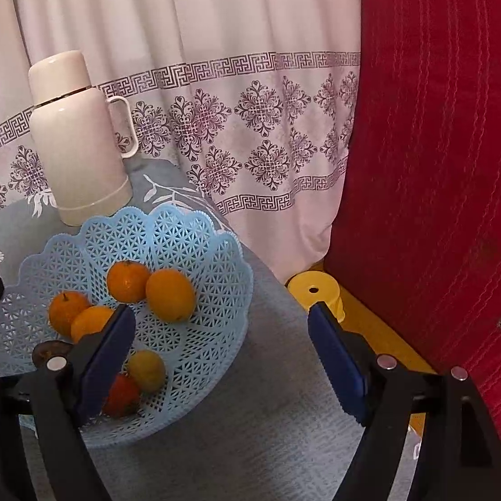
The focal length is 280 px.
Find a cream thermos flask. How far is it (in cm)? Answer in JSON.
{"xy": [70, 122], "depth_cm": 29.7}
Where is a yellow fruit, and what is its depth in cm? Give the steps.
Location: (170, 292)
Edges: (168, 268), (173, 322)
Apparent span = √((173 - 168)² + (322 - 268)²) = 54 px
Real span ≈ 4.1 cm
Depth = focal length · real span / apparent span = 280 · 4.1 / 54 = 21.3 cm
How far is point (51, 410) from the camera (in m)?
0.05
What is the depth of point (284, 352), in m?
0.17
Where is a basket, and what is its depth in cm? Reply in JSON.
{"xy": [197, 351], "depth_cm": 17.7}
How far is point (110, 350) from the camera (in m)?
0.08
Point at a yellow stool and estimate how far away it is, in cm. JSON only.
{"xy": [310, 288], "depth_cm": 98.5}
